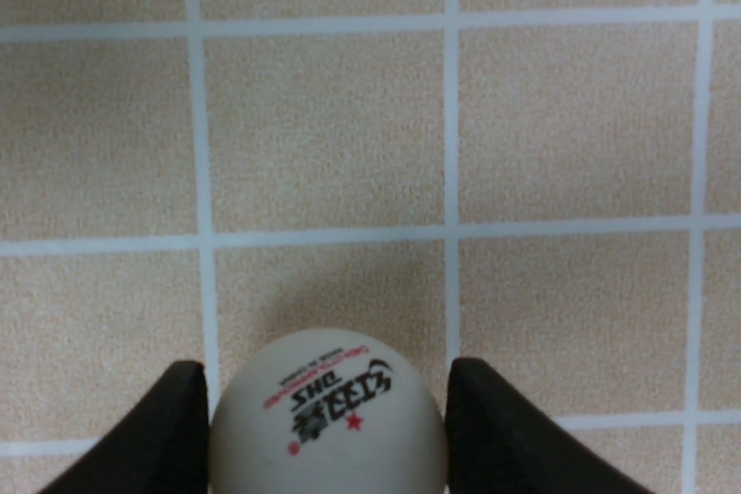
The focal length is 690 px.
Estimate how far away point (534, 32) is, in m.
0.132
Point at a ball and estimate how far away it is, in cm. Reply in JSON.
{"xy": [326, 426], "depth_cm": 9.7}
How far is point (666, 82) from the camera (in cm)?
13.4
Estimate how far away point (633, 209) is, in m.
0.136
